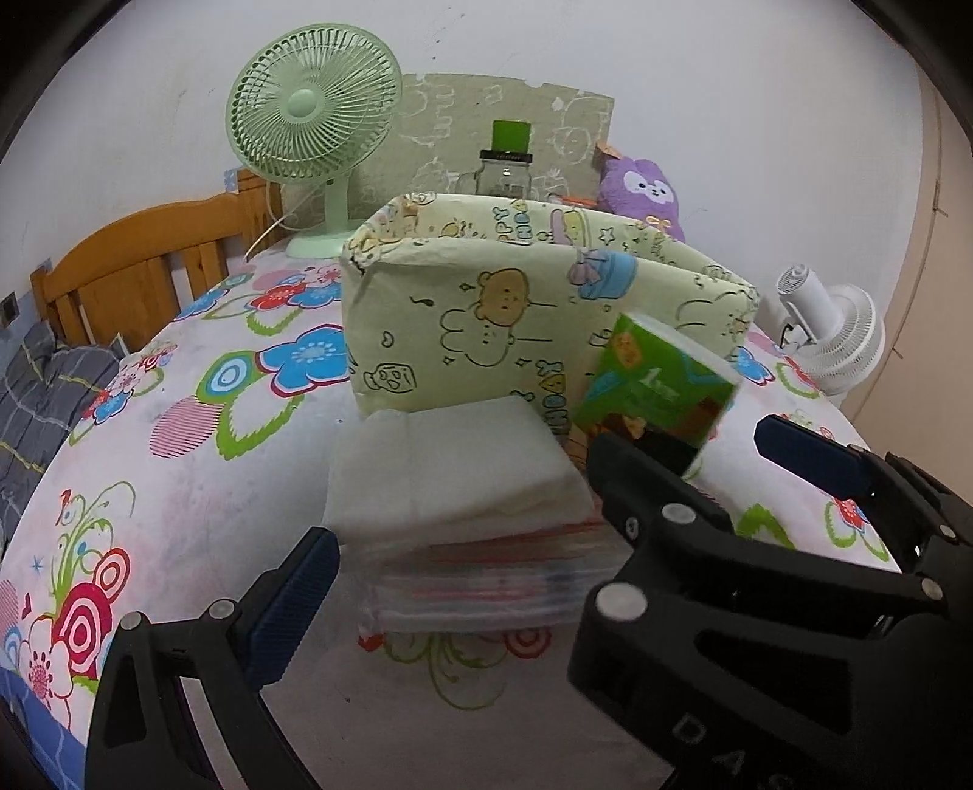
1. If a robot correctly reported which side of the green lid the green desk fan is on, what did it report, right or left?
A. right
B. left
B
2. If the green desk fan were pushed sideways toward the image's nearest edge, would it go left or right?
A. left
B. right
A
